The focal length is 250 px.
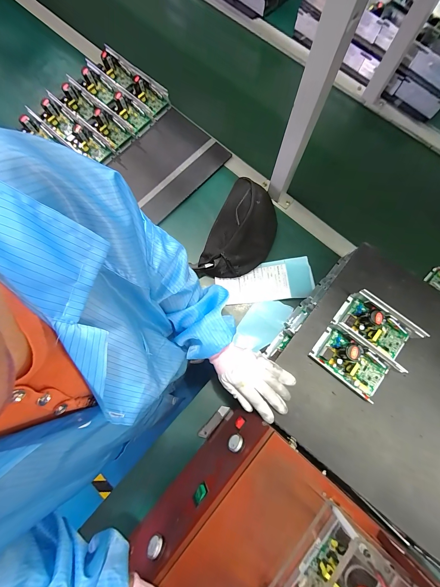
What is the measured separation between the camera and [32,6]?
812 millimetres

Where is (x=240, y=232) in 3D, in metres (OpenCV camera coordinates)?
(0.048, -0.143, 0.573)

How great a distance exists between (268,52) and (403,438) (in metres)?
1.20

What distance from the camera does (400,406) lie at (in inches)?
17.23

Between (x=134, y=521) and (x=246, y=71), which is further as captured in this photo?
(x=246, y=71)

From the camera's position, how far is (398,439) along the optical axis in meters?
0.43

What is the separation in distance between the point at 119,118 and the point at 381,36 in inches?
30.58

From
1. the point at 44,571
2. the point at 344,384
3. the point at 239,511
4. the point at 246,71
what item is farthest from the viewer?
the point at 246,71

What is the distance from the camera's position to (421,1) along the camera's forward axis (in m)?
0.61

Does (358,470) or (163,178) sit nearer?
(358,470)

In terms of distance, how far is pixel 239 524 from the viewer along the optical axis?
0.37 m

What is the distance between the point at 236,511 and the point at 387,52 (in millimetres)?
1168

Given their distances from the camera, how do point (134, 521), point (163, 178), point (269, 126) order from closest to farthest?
point (134, 521) → point (163, 178) → point (269, 126)

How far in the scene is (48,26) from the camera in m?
0.82

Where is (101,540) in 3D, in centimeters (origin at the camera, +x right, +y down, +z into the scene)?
(-17.3, 36.1, 35.8)

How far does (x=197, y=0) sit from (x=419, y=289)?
48.38 inches

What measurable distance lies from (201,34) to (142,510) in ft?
5.15

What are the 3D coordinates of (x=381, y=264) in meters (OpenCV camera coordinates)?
(0.327, -0.059, 0.497)

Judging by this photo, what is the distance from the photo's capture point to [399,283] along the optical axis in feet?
1.60

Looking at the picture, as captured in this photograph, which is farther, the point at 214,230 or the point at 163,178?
the point at 163,178

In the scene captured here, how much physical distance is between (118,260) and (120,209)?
5.1 centimetres

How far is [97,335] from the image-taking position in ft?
0.69

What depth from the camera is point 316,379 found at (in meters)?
0.45
